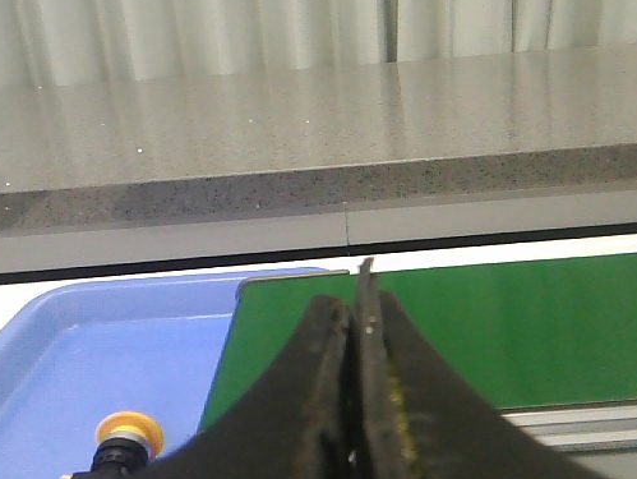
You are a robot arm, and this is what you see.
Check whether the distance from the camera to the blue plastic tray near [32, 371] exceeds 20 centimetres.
yes
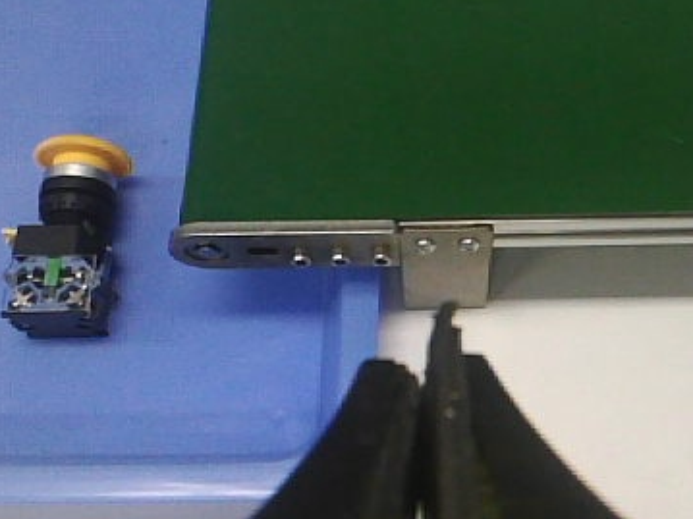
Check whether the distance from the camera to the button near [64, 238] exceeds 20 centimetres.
yes
